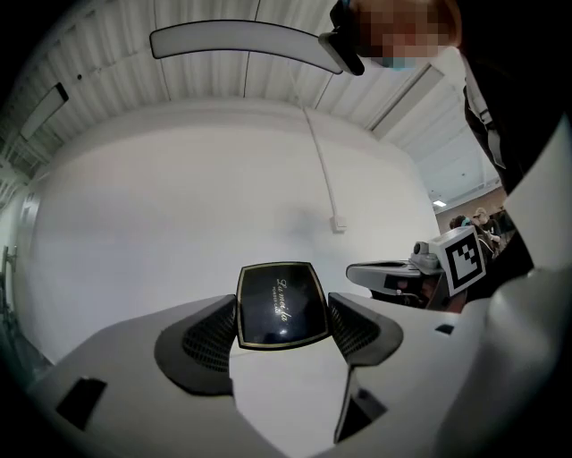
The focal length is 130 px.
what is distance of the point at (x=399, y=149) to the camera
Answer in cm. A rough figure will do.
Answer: 142 cm, roughly.
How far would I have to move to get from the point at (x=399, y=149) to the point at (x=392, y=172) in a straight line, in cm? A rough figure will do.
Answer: It comes to 80 cm.
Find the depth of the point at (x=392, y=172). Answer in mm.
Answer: Roughly 1126 mm from the viewpoint.
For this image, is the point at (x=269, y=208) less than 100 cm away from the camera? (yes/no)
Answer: Yes
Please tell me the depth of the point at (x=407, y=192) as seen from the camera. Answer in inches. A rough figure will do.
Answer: 44 in.
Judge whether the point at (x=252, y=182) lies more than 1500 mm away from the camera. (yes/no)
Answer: No
